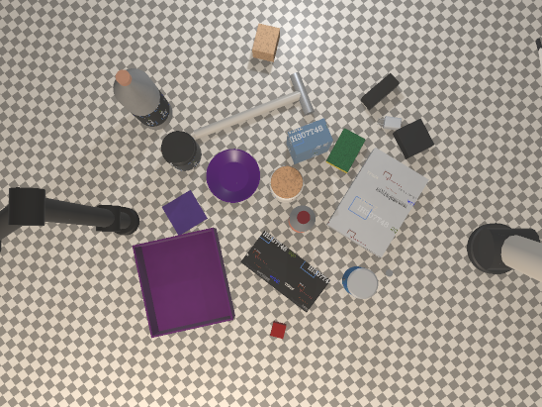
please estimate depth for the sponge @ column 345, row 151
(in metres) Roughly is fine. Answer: Somewhere near 1.4 m.
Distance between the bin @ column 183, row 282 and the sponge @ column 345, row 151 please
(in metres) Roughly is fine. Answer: I get 0.5 m.
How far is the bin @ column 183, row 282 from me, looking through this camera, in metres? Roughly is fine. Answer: The camera is 1.4 m from the bin @ column 183, row 282.
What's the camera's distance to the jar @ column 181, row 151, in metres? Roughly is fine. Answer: Close to 1.3 m.
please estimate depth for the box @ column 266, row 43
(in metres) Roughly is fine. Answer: About 1.4 m.
